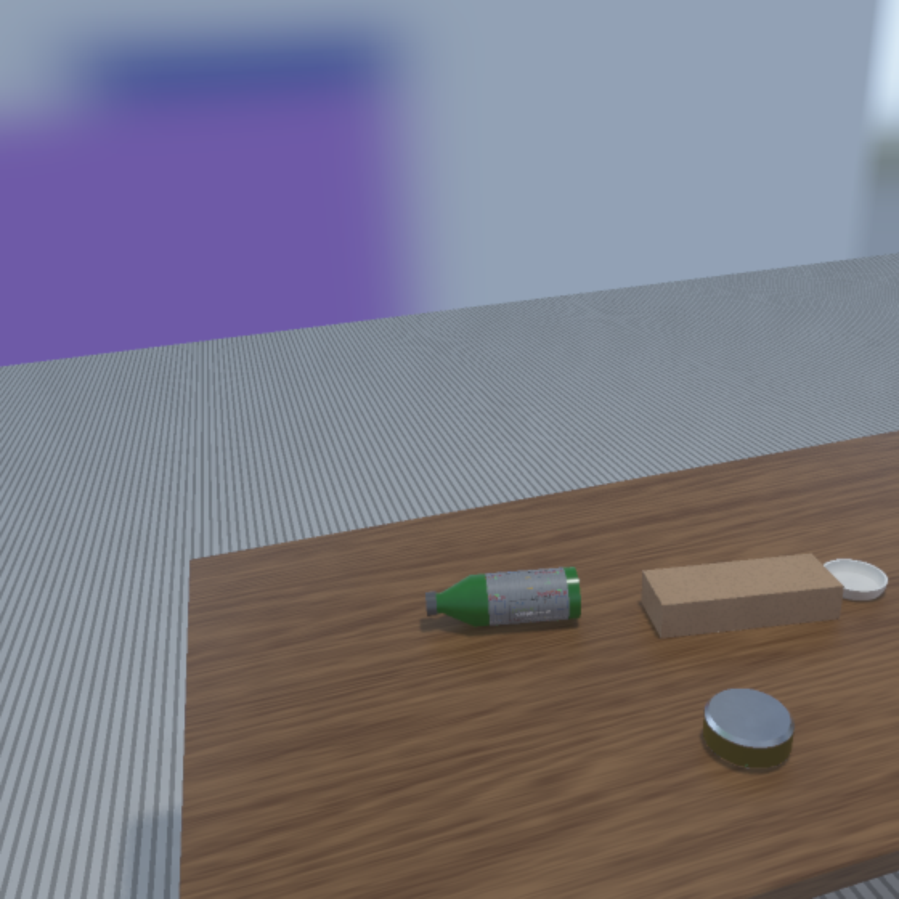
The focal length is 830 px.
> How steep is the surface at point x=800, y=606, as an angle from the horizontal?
90°.
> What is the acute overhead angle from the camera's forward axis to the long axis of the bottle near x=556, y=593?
89°.
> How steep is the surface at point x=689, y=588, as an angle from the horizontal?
0°.
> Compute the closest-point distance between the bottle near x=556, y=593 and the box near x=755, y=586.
0.09m.
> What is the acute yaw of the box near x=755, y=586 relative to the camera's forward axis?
86°.
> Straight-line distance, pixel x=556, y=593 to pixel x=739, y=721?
0.27m.
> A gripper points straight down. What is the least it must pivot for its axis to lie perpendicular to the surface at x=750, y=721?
0°.
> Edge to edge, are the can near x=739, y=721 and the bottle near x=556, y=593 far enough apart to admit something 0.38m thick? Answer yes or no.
No.
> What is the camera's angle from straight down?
67°.
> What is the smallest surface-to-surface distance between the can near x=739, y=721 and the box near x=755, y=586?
0.14m.
